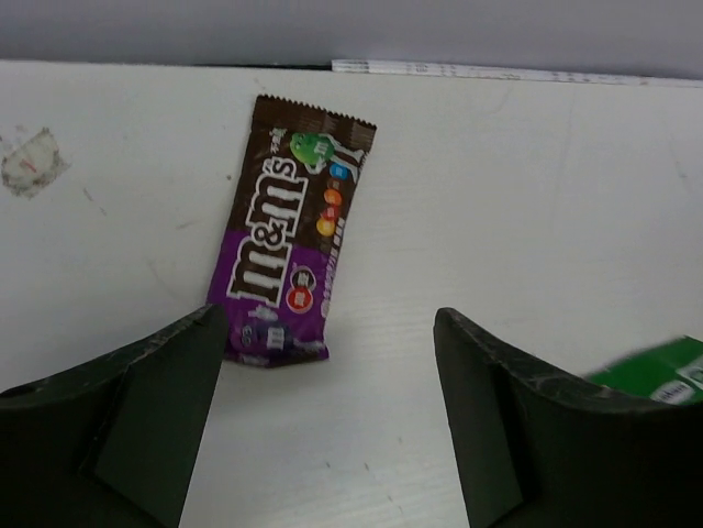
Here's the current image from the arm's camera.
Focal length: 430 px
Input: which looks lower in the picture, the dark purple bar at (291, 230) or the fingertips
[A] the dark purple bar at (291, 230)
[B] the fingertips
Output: B
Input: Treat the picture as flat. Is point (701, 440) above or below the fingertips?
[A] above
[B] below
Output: B
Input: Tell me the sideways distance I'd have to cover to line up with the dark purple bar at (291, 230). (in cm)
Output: 1.9 cm left
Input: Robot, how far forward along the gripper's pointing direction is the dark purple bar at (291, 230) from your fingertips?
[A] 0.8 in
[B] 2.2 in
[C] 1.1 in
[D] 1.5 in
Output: B
